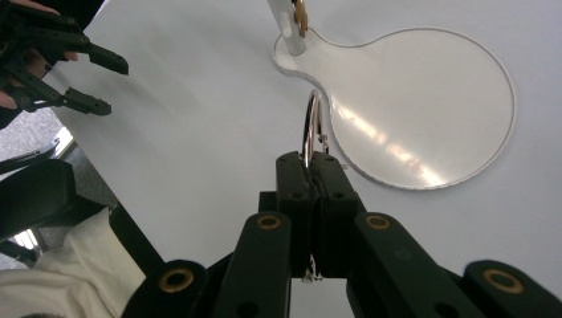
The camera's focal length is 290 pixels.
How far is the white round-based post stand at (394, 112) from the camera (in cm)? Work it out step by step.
True size ≈ 16.4 cm
Edge pixels: (394, 33), (394, 186)
Size in the image = 186 − 33 = 153 px
Distance from the camera = focal length × true size ÷ size in the image = 290 × 16.4 ÷ 153 = 31.1 cm
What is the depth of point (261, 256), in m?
0.060
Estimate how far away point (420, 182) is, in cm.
27.3
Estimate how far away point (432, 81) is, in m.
0.288
